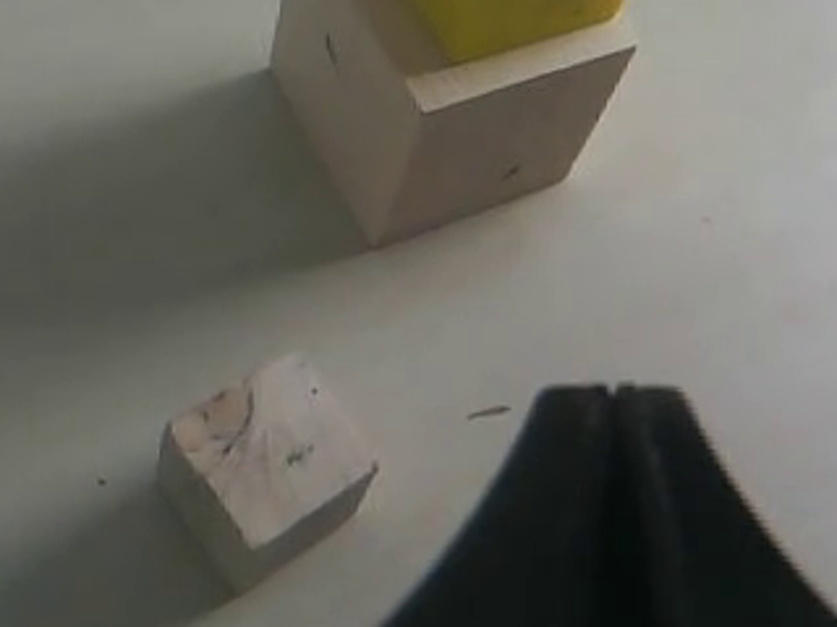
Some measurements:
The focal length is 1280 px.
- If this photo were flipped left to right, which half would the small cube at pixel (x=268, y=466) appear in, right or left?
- right
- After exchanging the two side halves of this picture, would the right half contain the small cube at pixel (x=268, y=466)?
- yes
